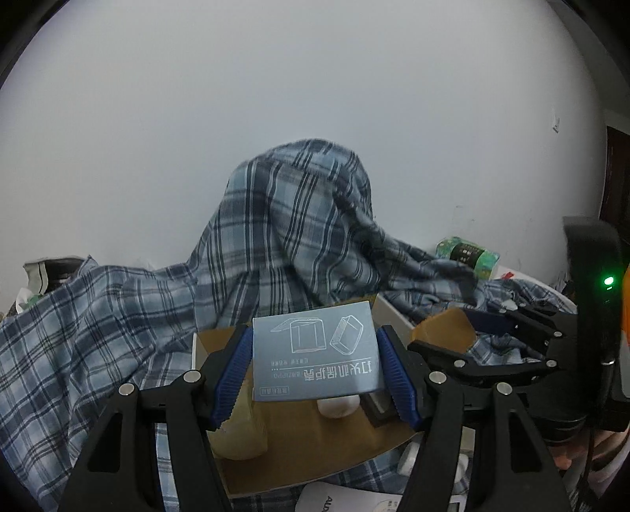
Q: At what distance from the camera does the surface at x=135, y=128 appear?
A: 0.256 m
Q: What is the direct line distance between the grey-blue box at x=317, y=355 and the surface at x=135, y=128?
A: 0.410 m
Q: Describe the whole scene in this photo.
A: A black gripper holds a small printed box above an open cardboard box with a few items inside. Behind it, a plaid cloth is draped in a tall heap against a plain pale wall. A green-tinted bottle lies on its side to the right.
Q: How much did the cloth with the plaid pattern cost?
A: The photo can't show its price.
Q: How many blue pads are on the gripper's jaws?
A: Two blue pads.
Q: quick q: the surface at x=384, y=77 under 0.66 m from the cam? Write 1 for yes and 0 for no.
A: 1
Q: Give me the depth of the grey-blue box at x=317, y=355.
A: 0.111 m
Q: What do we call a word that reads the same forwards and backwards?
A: It is called a palindrome.
